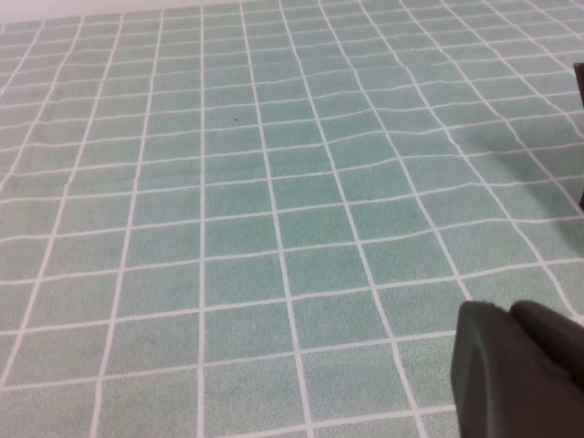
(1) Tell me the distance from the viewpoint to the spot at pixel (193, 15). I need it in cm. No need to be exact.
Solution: 66 centimetres
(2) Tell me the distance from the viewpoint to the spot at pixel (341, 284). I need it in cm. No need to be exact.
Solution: 31 centimetres
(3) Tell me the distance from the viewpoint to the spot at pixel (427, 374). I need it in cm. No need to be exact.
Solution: 26 centimetres
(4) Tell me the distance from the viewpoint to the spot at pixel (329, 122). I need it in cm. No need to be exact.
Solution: 44 centimetres
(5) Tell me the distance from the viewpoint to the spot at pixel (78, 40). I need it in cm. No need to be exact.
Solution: 62 centimetres
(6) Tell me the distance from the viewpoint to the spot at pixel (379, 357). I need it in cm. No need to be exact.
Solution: 27 centimetres
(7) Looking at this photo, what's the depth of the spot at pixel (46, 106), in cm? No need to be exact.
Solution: 50 centimetres
